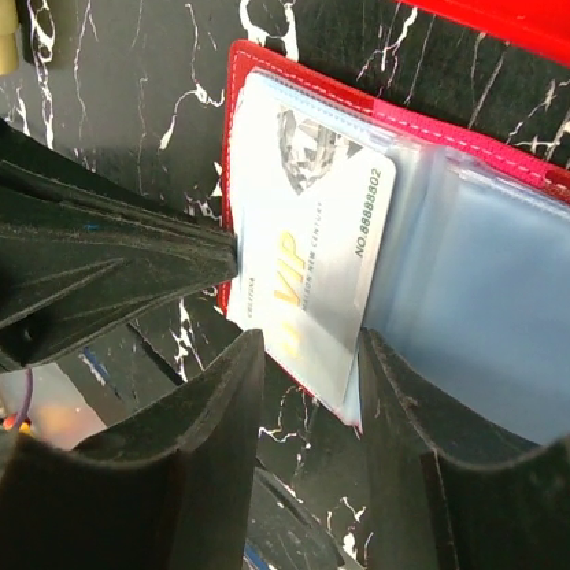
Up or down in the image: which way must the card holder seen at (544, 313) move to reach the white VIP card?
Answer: up
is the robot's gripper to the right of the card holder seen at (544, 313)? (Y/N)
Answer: N
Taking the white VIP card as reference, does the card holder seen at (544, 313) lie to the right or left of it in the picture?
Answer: right
